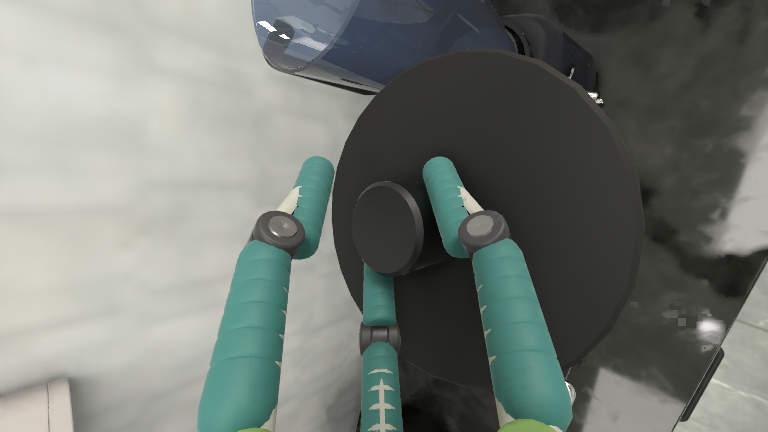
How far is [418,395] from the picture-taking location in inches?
32.25

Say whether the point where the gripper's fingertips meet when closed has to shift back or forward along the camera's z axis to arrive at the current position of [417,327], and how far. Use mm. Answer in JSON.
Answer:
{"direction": "forward", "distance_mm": 28}

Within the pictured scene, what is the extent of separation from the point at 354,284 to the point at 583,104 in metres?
0.15

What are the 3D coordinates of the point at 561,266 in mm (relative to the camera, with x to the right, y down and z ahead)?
(66, 19, 110)

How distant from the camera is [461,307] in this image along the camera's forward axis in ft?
0.46

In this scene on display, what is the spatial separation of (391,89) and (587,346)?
0.14 metres

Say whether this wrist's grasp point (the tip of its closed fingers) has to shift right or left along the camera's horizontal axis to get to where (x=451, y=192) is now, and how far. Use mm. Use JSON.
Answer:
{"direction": "right", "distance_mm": 26}

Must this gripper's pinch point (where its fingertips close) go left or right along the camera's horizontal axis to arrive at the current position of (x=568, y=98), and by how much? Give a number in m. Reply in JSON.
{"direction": "right", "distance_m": 0.068}

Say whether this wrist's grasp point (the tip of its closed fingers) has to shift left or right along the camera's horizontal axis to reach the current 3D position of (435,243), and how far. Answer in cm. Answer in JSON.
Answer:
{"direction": "right", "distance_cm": 2.3}

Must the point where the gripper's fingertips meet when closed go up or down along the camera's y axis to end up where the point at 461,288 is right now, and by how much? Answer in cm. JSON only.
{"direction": "down", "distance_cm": 3.5}

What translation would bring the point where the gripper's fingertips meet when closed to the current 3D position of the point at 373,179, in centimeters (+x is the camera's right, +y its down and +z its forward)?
(-0.4, -2.0, 4.3)

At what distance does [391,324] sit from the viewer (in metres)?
0.12

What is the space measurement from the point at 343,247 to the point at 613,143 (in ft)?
0.49

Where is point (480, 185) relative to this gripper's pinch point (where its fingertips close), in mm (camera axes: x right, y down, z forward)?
(44, -12, 0)

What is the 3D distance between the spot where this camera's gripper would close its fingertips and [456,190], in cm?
3.8

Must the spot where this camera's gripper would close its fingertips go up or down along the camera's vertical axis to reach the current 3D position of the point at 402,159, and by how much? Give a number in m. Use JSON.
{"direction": "up", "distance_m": 0.029}

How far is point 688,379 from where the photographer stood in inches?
18.15

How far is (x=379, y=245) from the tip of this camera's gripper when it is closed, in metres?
0.01

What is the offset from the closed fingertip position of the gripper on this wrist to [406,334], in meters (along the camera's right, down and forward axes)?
(0.015, 0.067, 0.033)

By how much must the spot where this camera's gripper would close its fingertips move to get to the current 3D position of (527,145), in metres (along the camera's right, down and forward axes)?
(0.058, -0.026, -0.014)
